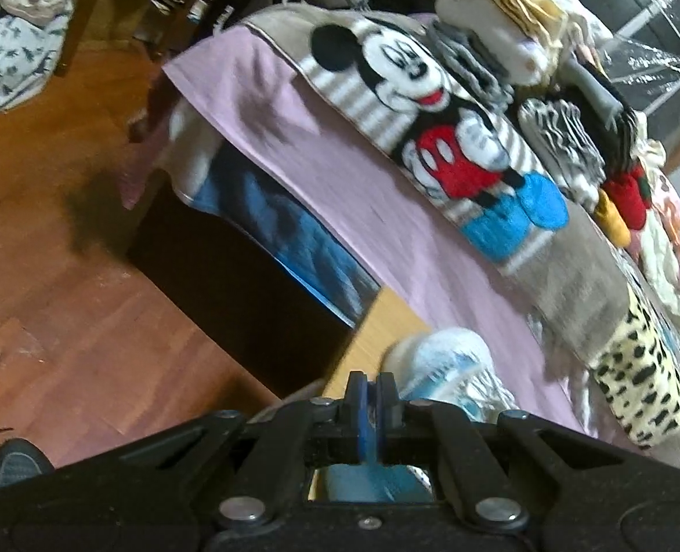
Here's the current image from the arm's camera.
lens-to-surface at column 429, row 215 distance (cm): 50.9
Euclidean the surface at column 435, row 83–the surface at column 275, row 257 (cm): 29.1
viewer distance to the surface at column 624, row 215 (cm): 73.5
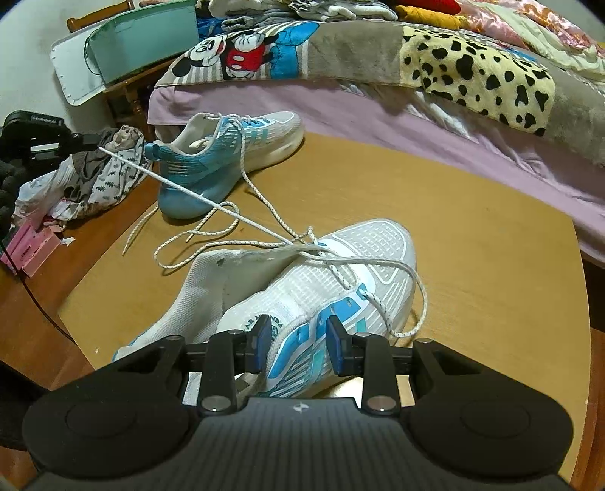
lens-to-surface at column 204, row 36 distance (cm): 106.3
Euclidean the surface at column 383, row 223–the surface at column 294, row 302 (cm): 12.8
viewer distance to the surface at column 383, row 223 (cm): 24.6
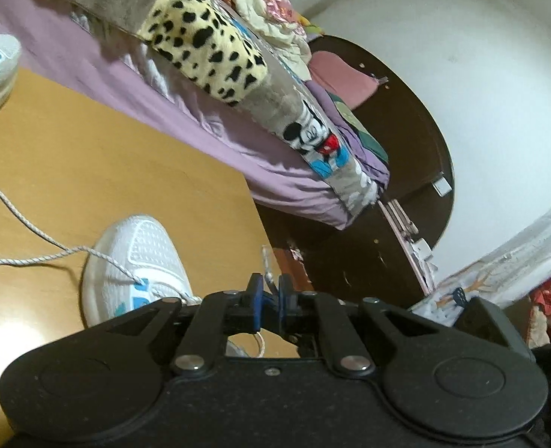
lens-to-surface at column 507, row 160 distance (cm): 116.6
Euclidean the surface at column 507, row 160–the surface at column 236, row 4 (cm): 166.6
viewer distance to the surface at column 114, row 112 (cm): 35.2
